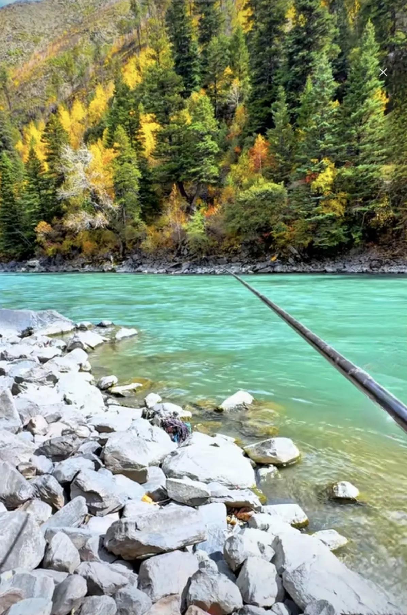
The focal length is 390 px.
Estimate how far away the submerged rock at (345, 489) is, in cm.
307.4
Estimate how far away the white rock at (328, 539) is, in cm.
255.3
